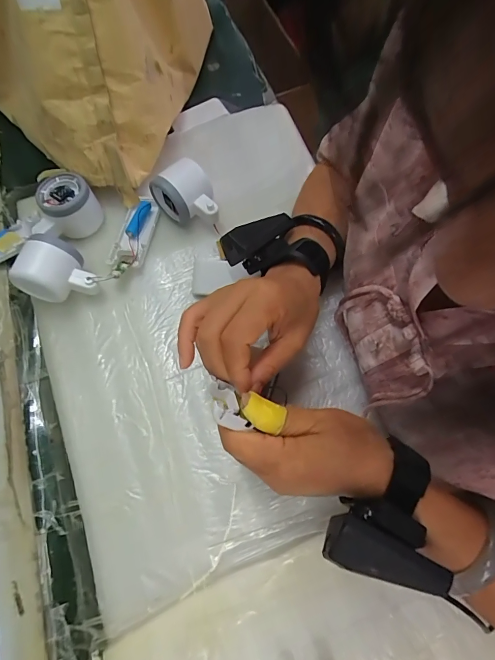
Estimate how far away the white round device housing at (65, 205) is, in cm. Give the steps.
Opposite edges: (52, 175), (89, 237)
Actual span ≈ 8.6 cm
Apparent span = √((89 - 52)² + (237 - 175)²) = 72 px
Focal length ≈ 360 px
Distance = focal length · actual span / apparent span = 360 · 8.6 / 72 = 43.0 cm
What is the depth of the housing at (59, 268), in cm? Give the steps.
Opposite edges: (8, 274), (95, 274)
Actual span ≈ 9.3 cm
Apparent span = 95 - 8 = 87 px
Distance = focal length · actual span / apparent span = 360 · 9.3 / 87 = 38.5 cm
